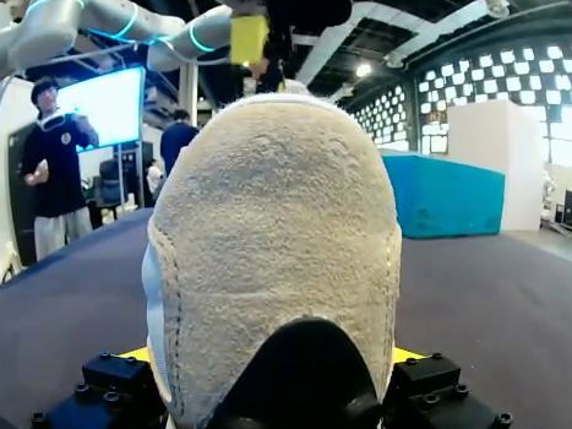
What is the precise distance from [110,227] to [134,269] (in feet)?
1.182

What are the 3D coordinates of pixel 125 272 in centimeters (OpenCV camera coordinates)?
(-18.9, 6.3, 25.5)

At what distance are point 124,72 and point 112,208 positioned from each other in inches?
81.67

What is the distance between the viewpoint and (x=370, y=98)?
6.756 meters

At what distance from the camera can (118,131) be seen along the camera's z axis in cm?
165.1

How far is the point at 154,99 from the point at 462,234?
6280mm

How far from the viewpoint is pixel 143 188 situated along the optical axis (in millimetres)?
4372

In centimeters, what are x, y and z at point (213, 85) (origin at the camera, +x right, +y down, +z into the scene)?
(-184.8, -350.3, 608.6)

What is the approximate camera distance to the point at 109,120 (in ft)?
5.292

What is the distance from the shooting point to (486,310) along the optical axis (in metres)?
0.167

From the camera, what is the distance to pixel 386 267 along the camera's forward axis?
0.063 metres

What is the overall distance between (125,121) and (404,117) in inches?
250.91

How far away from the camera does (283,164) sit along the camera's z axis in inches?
2.31

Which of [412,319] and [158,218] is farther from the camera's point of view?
[412,319]

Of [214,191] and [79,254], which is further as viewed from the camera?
[79,254]

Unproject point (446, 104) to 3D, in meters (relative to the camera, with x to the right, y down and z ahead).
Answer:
(3.714, -2.673, 4.783)

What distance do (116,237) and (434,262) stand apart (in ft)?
1.770

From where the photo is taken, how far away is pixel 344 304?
5.6 cm

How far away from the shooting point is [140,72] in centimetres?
159.6

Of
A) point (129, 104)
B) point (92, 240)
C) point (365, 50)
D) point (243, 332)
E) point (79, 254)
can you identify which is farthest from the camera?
point (365, 50)

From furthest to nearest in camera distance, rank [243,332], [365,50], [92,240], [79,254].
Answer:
[365,50] → [92,240] → [79,254] → [243,332]

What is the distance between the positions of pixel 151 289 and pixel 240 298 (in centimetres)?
2.7

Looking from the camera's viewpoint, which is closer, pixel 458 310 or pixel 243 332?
pixel 243 332
